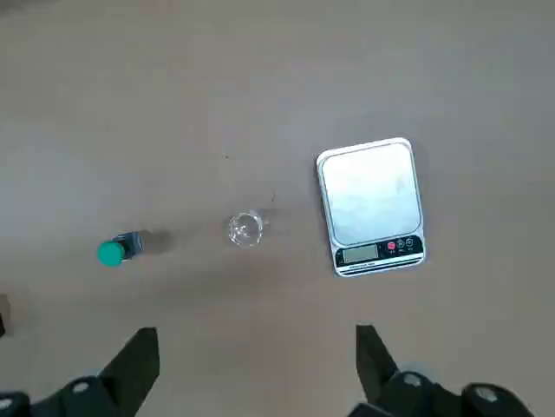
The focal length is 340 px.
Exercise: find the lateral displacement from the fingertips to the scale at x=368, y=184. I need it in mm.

For the scale at x=368, y=184: 143 mm right.

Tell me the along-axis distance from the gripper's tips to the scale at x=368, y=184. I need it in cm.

Roughly 36.0 cm ahead of the tips.

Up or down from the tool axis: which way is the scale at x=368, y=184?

Shift up.

